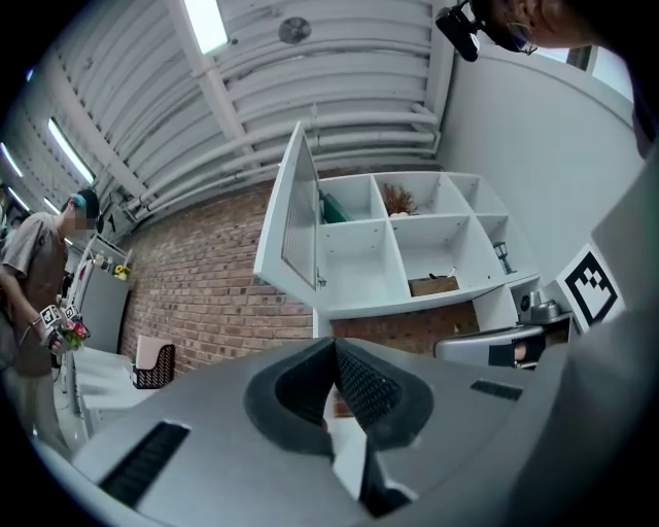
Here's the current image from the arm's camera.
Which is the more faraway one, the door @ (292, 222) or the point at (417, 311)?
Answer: The point at (417, 311)
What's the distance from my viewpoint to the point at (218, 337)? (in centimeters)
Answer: 72.7cm
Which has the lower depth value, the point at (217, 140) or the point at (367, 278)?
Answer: The point at (367, 278)
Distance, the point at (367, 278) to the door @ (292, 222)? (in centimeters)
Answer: 49.8cm
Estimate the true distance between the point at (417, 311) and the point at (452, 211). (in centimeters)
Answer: 53.3cm
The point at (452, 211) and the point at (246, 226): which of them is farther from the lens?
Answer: The point at (246, 226)
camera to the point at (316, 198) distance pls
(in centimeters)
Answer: 63.2cm
